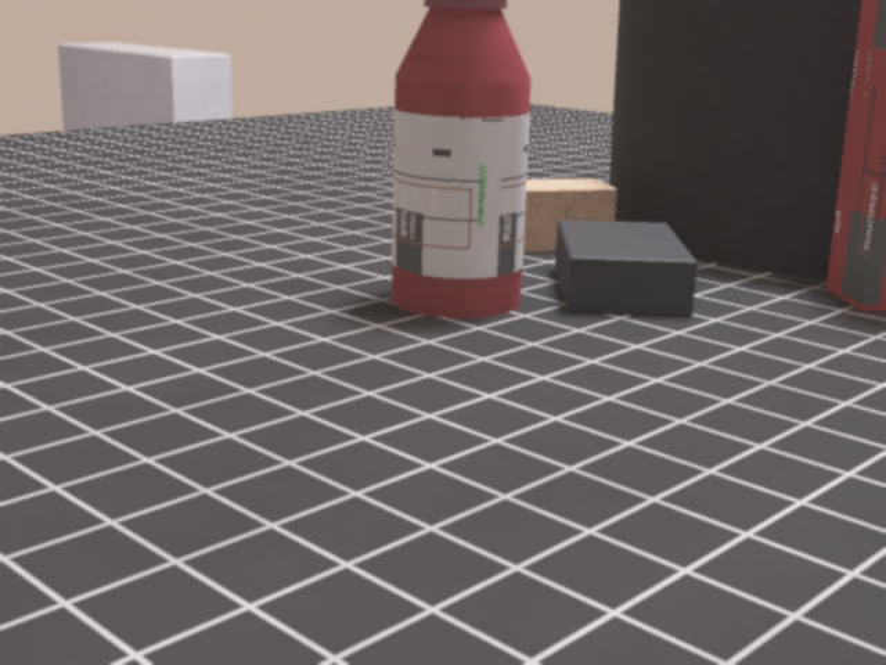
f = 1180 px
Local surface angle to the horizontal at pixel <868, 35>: 90°
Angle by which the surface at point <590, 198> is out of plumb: 0°
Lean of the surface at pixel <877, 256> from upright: 0°
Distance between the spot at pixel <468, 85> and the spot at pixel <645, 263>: 0.09 m
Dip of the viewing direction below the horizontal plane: 17°
